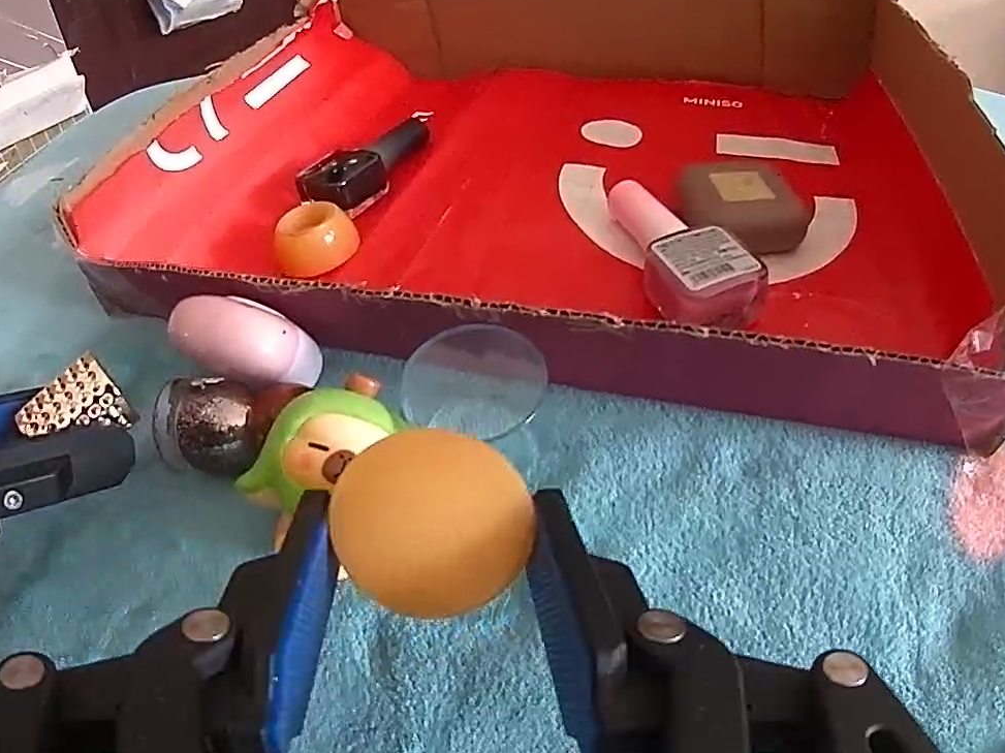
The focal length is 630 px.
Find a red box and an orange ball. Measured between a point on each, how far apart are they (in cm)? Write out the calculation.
Red box: pixel (585, 28), depth: about 34.4 cm
Orange ball: pixel (430, 513), depth: about 10.8 cm
Gap across the image: about 24.4 cm
Depth gap = 34.4 - 10.8 = 23.6 cm
Total distance = sqrt(gap across the image^2 + depth gap^2) = sqrt(24.4^2 + 23.6^2) = 33.9 cm
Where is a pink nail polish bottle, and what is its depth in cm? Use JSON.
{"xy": [699, 271], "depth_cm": 18.7}
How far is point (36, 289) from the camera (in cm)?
32.2
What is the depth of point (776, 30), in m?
0.29
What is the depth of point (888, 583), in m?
0.12
